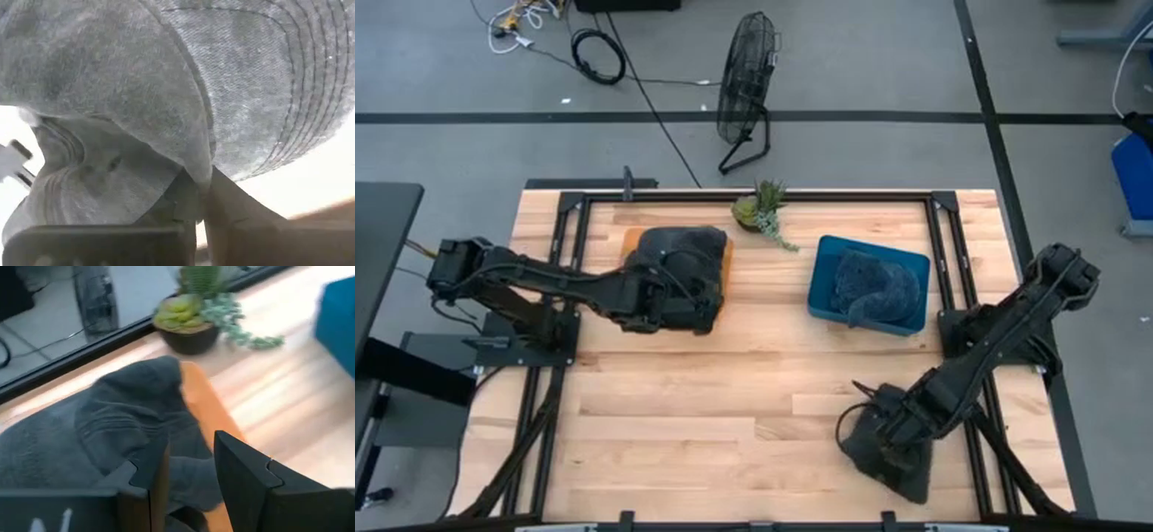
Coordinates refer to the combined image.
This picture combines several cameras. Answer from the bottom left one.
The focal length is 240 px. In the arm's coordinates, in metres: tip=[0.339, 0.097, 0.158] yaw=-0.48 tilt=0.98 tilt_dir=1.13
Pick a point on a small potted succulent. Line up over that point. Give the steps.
Small potted succulent: pixel (191, 317)
Spot straight below the gripper: (193, 491)
Error right in the picture ≈ 0.009 m
Error up in the picture ≈ 0.215 m
Picture right, in the arm's axes = (cos(yaw), sin(yaw)) = (cos(-0.48), sin(-0.48)) = (0.887, -0.462)
Picture up, in the arm's axes = (-sin(yaw), cos(yaw)) = (0.462, 0.887)
Move = error right × picture right + error up × picture up = 0.009 × (0.887, -0.462) + 0.215 × (0.462, 0.887) = (0.107, 0.187) m
New position = tip + move = (0.339, 0.097) + (0.107, 0.187) = (0.446, 0.284) m
Length of the move = √(0.107² + 0.187²) = 0.215 m
Lined up to begin with (within 0.02 m)? 0.215 ≥ 0.02, so no
